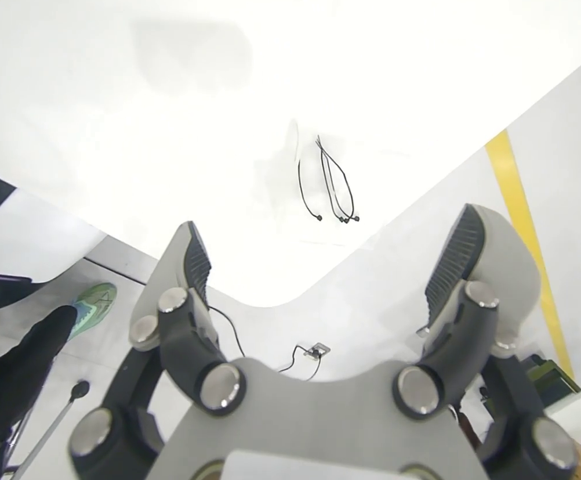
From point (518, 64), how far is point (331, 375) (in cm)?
185.9

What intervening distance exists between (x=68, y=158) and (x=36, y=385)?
826mm

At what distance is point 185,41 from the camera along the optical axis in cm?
16.1

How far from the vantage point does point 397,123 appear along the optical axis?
207 millimetres

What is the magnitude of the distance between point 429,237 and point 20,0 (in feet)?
4.47

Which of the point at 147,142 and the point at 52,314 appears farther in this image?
the point at 52,314

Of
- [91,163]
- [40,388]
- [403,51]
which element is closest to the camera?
[403,51]

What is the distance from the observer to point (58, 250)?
0.61 meters

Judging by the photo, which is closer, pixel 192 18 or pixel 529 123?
pixel 192 18

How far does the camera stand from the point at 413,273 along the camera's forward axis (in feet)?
4.38

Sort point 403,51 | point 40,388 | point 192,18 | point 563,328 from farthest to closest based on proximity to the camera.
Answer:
point 563,328
point 40,388
point 403,51
point 192,18

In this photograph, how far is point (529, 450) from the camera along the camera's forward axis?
59 mm

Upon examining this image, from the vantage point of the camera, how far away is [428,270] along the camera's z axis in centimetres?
134.6

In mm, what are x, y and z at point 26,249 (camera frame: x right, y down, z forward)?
(-511, 9, 584)

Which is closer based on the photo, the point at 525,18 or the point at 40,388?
the point at 525,18

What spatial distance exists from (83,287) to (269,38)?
4.023ft

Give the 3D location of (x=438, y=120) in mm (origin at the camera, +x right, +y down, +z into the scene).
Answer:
(136, -110, 210)

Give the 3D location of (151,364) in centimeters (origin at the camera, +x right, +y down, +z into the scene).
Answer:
(-4.0, 3.6, 8.9)

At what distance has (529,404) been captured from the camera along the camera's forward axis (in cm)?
6.7

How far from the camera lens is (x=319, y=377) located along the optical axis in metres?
1.75

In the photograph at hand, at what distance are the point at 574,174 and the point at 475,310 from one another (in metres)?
1.77

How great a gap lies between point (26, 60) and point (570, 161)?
1785mm

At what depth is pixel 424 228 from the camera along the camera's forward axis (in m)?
1.17
